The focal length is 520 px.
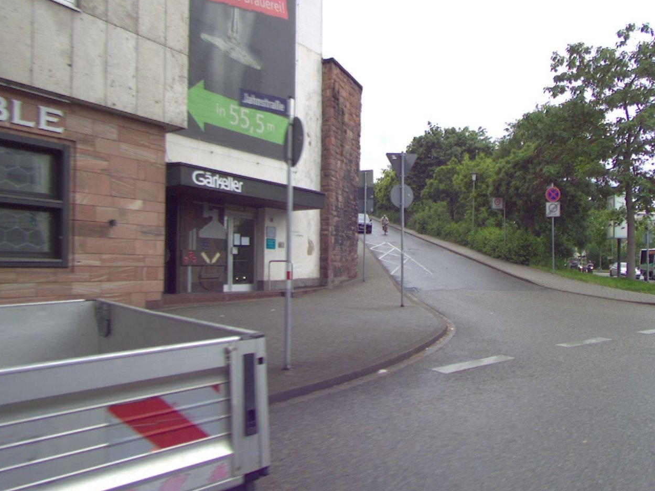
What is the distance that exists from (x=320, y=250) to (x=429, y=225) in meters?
29.1

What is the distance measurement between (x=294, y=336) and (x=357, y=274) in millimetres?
11949

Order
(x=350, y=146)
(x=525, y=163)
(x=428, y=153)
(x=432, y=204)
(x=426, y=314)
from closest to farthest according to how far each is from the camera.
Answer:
1. (x=426, y=314)
2. (x=350, y=146)
3. (x=525, y=163)
4. (x=432, y=204)
5. (x=428, y=153)

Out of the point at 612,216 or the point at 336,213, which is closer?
the point at 336,213

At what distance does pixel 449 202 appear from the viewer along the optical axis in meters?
42.7

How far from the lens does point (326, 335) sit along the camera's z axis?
839 centimetres

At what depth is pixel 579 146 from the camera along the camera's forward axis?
2261cm

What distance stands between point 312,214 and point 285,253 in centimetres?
179

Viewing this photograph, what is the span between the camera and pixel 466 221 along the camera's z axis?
120ft

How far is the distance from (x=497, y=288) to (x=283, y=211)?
763 cm

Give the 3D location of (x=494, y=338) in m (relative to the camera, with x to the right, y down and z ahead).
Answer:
(2.82, 1.52, 8.62)

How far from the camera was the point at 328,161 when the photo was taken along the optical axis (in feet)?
56.8

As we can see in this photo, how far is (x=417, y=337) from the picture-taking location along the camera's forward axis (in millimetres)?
8140

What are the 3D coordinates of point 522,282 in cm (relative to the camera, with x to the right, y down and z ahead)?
(732, 133, 1916)

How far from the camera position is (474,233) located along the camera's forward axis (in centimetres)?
3344

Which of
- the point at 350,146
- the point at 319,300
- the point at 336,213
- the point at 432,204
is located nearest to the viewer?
the point at 319,300

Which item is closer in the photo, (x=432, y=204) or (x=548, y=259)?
(x=548, y=259)

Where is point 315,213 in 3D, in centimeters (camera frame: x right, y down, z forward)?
(-39, -103, 1721)

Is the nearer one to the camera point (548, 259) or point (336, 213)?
point (336, 213)

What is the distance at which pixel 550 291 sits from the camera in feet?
56.9

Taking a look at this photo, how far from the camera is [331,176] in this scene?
17.3 metres

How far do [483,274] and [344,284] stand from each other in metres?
6.97

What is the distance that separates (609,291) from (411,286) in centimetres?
680
